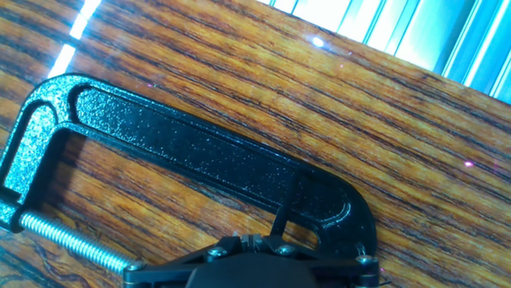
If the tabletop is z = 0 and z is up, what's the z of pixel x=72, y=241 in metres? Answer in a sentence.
It's 0.020 m up.
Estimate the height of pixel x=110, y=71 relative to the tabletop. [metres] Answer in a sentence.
Its height is 0.000 m.
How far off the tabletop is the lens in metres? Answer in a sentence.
The camera is at 0.287 m.
